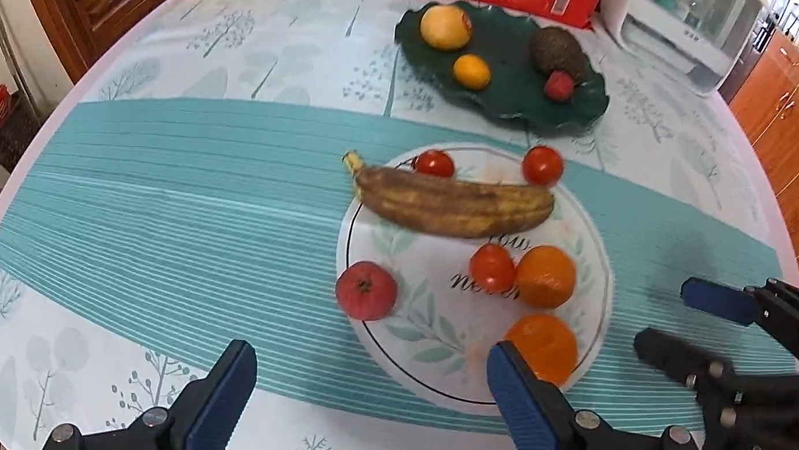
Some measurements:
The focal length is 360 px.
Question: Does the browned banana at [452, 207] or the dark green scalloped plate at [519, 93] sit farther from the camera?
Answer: The dark green scalloped plate is further away.

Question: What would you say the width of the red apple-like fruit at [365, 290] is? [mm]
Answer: 34mm, roughly.

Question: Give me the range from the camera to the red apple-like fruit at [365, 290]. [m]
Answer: Around 0.190m.

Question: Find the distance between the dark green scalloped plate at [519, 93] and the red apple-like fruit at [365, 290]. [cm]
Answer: It comes to 26.3cm.

